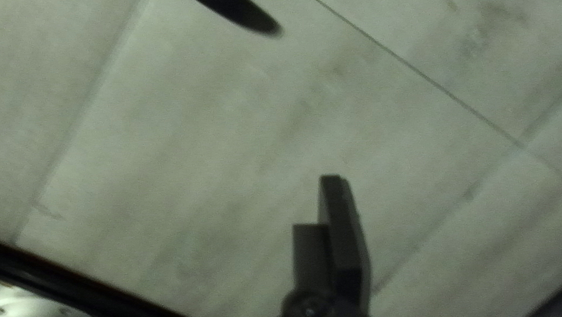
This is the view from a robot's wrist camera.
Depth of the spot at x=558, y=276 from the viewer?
approximately 21.5 in

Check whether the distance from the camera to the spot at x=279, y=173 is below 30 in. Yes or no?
yes

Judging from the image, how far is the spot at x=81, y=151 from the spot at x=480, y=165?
approximately 12.6 in

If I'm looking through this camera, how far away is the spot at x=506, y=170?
approximately 18.9 in

